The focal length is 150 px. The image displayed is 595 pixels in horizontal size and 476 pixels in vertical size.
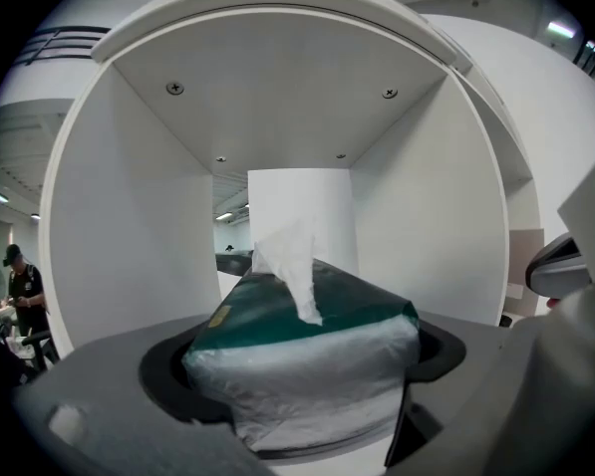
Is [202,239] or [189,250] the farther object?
[202,239]

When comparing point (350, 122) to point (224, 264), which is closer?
point (350, 122)

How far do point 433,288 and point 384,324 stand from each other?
0.11 metres

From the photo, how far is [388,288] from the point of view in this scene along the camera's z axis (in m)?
0.19

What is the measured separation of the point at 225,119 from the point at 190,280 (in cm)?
18.2

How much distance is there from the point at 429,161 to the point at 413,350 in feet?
0.51

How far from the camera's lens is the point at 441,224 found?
102 mm

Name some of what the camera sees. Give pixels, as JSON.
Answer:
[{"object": "shelf", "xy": [138, 237]}]

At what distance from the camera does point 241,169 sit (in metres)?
0.24

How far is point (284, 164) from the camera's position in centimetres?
24.6

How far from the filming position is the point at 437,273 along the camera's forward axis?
0.11 m

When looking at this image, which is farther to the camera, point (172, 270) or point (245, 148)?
point (245, 148)

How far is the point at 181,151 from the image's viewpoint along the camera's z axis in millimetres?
143

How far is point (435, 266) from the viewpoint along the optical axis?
110mm

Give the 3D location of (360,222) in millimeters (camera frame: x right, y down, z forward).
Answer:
(114, -29, 259)

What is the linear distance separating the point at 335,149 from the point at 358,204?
0.10 m

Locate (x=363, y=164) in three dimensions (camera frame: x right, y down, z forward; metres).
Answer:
(0.106, -0.121, 0.220)

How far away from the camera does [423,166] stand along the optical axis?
0.363 ft
